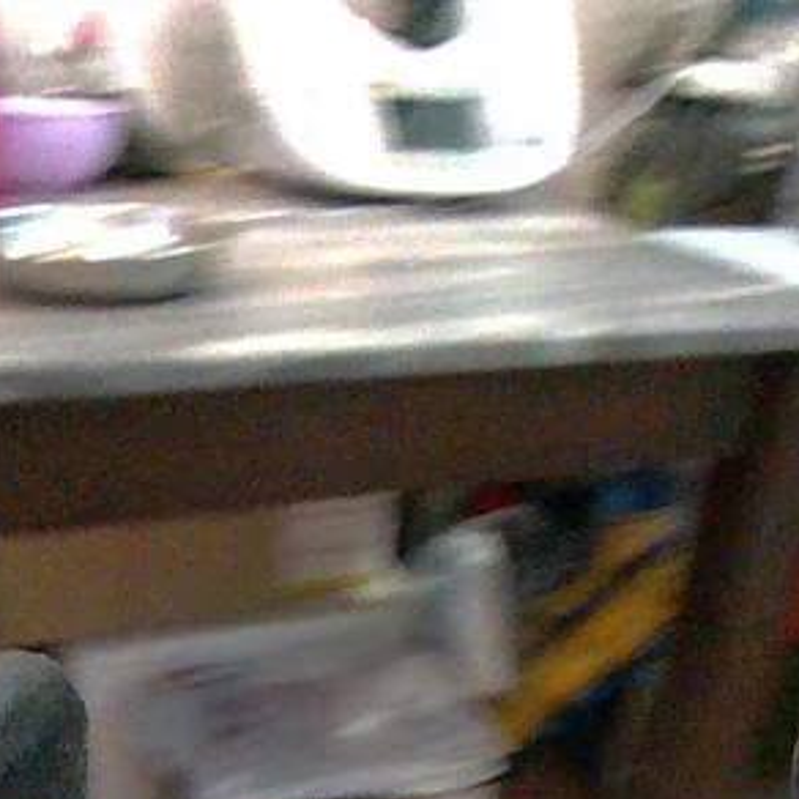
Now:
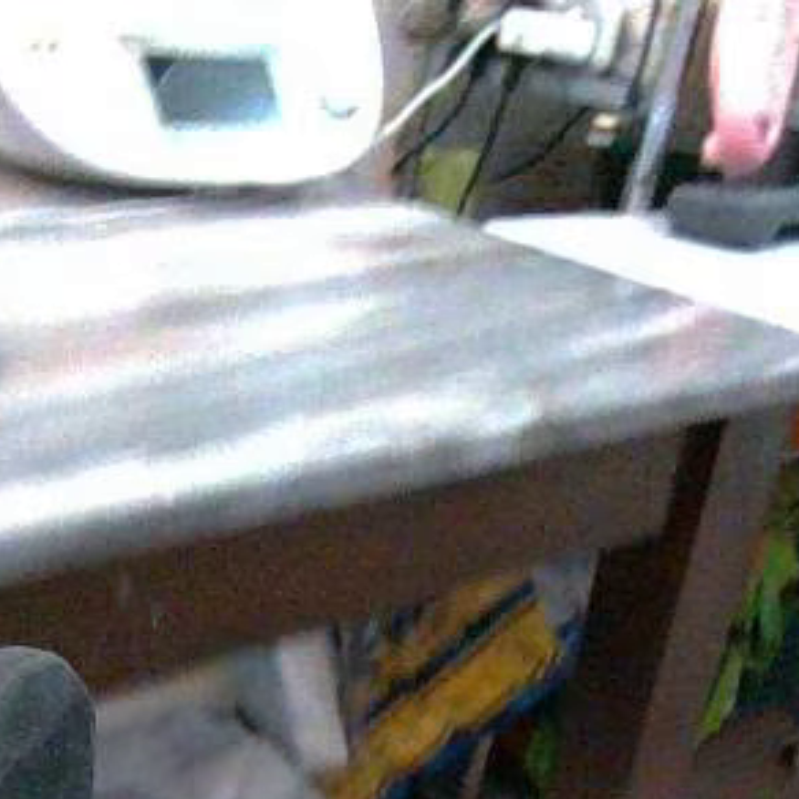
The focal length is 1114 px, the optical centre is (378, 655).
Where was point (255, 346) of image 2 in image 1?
[424, 285]
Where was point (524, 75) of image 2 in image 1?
[711, 115]
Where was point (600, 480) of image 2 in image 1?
[676, 397]
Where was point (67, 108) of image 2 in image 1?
[324, 134]
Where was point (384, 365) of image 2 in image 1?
[511, 299]
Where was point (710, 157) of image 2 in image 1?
out of view
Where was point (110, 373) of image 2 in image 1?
[319, 293]
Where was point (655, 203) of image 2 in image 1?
out of view
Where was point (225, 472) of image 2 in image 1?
[376, 340]
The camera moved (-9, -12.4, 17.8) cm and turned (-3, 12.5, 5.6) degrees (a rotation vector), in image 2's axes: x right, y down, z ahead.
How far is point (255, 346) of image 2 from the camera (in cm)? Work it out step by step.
Match in image 1: (424, 285)
Lens distortion: small
Corrected for the turn = (424, 285) rotated by (3, -12.5, -5.6) degrees = (137, 221)
Shift in y = 221 − 346 = -125 px
Pixels from centre = 221 − 655 = -434 px
Depth = (focal length × move down − pixels from centre × move ahead) / shift = (1114 × (-12.4) − (-434) × 17.8) / (-125) = (-13813.6 − (-7725.2)) / (-125) = -6088.4 / (-125) = 48.7 cm
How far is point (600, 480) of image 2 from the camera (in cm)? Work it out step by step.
Match in image 1: (676, 397)
Lens distortion: small
Corrected for the turn = (676, 397) rotated by (3, -12.5, -5.6) degrees = (400, 328)
Shift in x = 400 − 600 = -200 px
Pixels from centre = 400 − 378 = 22 px
Depth = (focal length × move right − pixels from centre × move ahead) / shift = (1114 × (-9) − 22 × 17.8) / (-200) = (-10026 − 391.6) / (-200) = -10417.6 / (-200) = 52.1 cm
